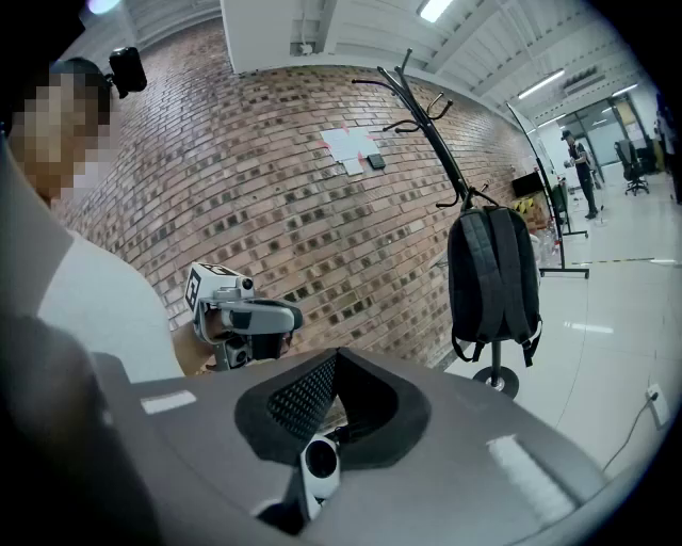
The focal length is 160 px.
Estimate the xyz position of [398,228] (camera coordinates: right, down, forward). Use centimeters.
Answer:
(30.3, -22.6, 82.5)

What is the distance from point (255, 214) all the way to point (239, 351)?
628mm

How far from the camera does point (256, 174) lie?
63.6 centimetres

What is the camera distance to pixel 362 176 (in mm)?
774

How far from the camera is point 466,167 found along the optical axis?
3.390ft

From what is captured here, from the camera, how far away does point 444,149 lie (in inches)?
17.85

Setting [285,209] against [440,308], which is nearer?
[285,209]

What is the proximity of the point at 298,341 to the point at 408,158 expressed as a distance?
1.225 m

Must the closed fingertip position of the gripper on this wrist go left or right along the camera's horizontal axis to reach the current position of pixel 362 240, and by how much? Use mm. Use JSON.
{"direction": "right", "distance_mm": 110}

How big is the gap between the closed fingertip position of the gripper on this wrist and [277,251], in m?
0.639

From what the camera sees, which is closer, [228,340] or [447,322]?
[228,340]

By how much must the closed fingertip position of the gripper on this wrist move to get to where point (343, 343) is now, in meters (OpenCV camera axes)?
(0.017, 0.305, 0.641)

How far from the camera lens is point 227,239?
61.0cm

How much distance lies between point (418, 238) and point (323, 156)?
0.679 m

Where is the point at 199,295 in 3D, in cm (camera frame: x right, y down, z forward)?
(-18.1, 3.2, 16.6)

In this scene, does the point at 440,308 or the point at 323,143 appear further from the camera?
the point at 440,308

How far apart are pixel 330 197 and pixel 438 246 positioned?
702 mm

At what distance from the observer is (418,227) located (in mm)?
861

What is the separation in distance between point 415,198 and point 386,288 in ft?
1.833

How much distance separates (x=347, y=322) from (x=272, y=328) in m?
0.629

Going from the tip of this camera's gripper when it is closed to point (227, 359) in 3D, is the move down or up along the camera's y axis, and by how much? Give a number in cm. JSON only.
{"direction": "down", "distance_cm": 6.8}

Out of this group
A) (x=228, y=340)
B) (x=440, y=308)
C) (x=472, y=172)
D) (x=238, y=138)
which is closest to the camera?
(x=228, y=340)

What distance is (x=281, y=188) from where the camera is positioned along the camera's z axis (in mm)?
670

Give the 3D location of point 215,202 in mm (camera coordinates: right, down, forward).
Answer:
(-571, -312, 590)

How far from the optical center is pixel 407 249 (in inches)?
33.04

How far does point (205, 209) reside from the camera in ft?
1.893

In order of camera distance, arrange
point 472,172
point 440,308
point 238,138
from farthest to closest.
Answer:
point 472,172 > point 440,308 > point 238,138
